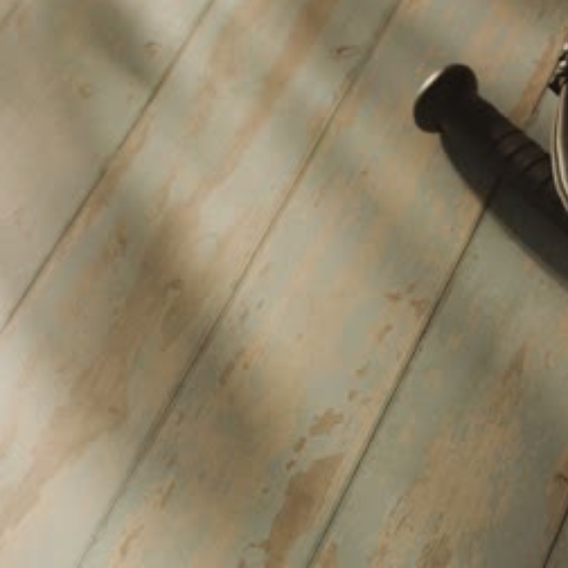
Range to the bat handle? No need to be exact. Reply in plain English.
Estimated at 1019 millimetres.
At what distance from the camera does the spot at (391, 120) appear? No need to be exact. Reply in plain English.
It's 1068 millimetres away.
Is the camera more than 2000 millimetres away from the spot at (149, 406)? True or false?
false
What distance separates the bat handle at (481, 127) from the spot at (149, 406)? No need to be exact. Reply in plain English.
~262 millimetres
